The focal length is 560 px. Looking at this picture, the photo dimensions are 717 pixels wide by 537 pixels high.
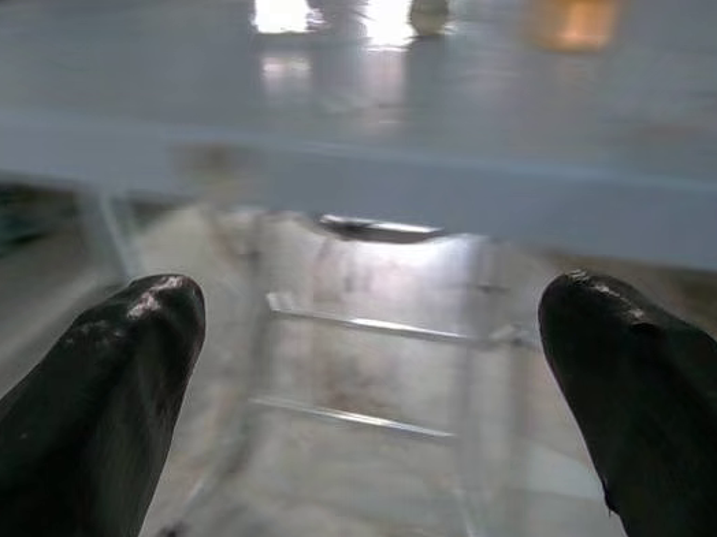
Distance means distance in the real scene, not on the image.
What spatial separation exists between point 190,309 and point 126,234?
0.889 metres

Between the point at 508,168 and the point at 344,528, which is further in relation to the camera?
the point at 344,528

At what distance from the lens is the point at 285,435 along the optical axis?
1016 millimetres

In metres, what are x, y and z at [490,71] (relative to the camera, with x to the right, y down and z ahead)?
(0.090, -0.135, 0.387)

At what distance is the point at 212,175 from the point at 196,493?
75.9cm

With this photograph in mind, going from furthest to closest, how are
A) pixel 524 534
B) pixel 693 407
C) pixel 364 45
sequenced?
pixel 524 534, pixel 364 45, pixel 693 407

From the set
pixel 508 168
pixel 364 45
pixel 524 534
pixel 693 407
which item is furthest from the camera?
pixel 524 534

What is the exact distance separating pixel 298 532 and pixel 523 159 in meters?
0.781

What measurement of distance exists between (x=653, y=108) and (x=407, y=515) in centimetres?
76.0

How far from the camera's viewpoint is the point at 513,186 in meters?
0.282

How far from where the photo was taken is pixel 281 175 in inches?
12.34

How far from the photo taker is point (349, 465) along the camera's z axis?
97.0 centimetres

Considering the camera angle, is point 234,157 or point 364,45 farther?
point 364,45

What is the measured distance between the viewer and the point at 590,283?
9.3cm

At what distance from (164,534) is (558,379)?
931mm

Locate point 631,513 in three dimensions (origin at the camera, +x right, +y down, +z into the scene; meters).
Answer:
(0.037, 0.033, 0.076)

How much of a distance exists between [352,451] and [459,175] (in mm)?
803

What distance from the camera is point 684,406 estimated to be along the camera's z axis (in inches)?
2.68

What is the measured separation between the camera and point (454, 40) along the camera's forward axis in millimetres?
449

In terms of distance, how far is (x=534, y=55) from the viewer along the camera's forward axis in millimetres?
420

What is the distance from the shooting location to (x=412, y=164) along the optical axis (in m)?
0.288

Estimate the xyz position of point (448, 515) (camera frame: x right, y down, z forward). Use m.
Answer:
(0.144, 0.401, 0.903)

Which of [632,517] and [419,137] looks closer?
[632,517]
